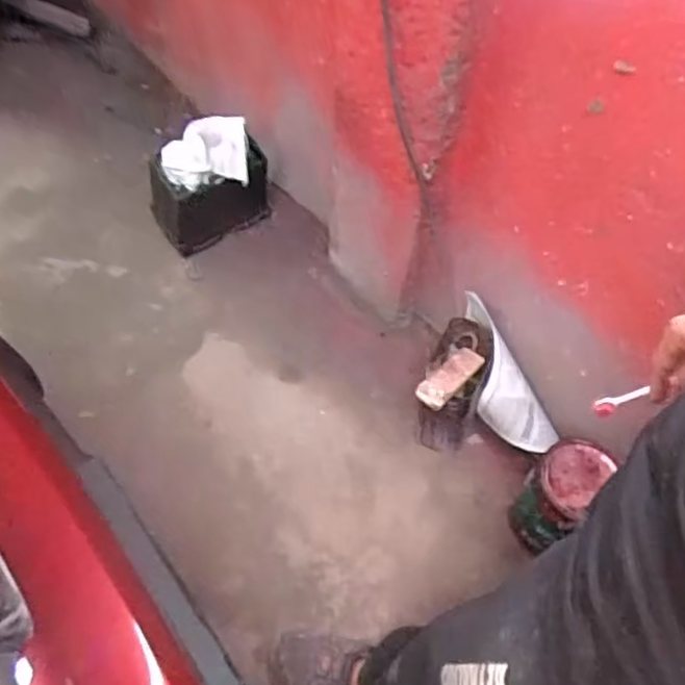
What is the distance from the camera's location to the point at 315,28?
1.20 m

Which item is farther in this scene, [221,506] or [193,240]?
[193,240]

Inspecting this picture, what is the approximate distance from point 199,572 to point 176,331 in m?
0.53

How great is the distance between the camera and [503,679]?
1.759ft

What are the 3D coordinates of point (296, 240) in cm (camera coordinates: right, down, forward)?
(-11.1, -24.2, 159.1)

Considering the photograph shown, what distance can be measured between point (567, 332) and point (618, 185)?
331mm

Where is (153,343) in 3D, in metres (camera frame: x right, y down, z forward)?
(-0.417, 0.001, 1.472)

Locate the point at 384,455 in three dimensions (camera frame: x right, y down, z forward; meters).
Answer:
(0.087, 0.232, 1.368)

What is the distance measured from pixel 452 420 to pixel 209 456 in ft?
1.64

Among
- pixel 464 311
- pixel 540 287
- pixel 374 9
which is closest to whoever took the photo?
pixel 374 9

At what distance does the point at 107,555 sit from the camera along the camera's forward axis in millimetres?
698

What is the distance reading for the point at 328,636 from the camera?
46.20 inches

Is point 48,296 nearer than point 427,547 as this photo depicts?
No

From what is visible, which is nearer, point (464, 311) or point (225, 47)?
point (464, 311)

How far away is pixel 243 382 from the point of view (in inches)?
56.10

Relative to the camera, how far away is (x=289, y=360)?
4.822 feet

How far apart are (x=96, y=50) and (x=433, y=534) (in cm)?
152.7

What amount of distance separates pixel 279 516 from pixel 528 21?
941mm

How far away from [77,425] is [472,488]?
2.657 feet

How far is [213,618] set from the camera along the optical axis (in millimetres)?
1180

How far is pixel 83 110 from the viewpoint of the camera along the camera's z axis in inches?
66.08

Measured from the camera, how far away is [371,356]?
145.6 cm

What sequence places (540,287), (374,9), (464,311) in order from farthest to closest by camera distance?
(464,311), (540,287), (374,9)
